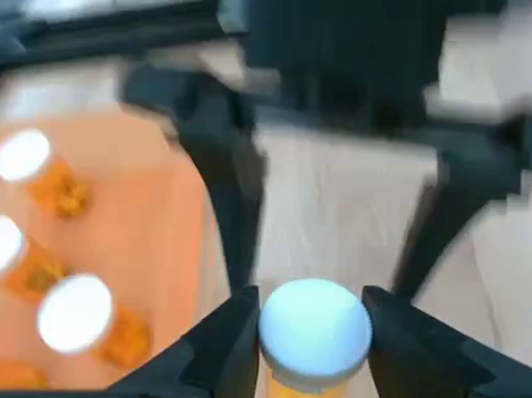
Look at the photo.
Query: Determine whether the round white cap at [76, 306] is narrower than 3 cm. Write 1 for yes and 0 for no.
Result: 0
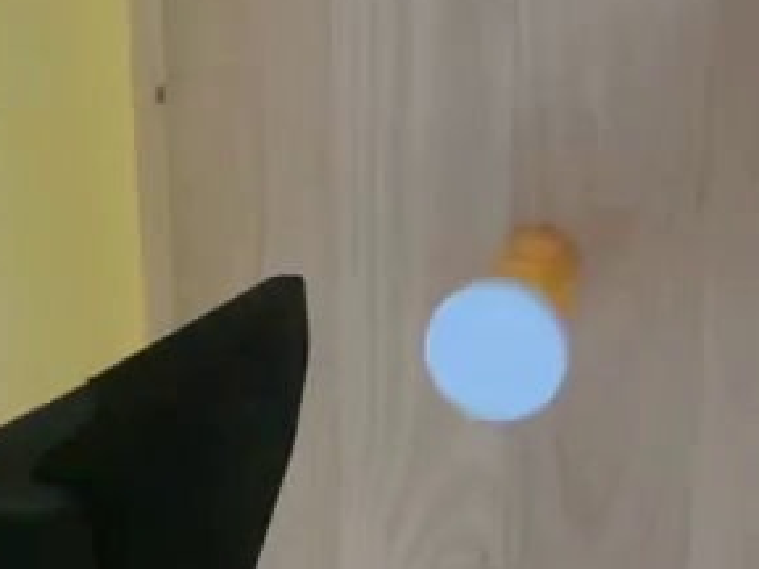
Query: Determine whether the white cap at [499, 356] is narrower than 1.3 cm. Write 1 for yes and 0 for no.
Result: 0
